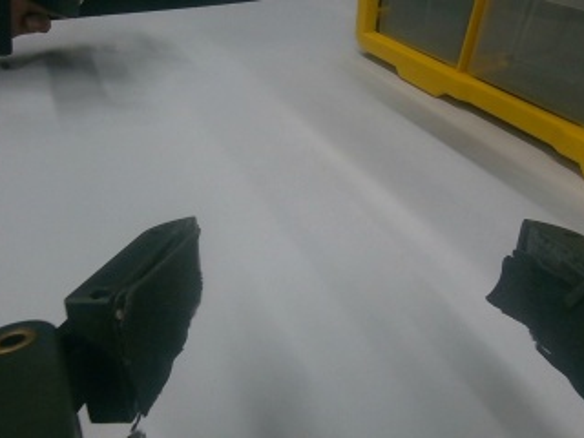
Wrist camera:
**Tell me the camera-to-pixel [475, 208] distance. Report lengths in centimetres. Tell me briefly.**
That's 22.9 cm.

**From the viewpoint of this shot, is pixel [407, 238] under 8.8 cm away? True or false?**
false

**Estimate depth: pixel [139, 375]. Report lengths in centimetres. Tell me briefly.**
Roughly 7.0 cm.

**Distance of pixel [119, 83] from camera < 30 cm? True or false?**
false

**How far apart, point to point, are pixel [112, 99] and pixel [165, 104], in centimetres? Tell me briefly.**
That's roughly 5.0 cm.

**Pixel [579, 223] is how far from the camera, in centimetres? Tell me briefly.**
About 21.8 cm from the camera.

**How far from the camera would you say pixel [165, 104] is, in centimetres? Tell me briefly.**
Its depth is about 33.6 cm.

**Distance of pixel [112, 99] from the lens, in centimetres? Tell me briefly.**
I'd estimate 34.7 cm.

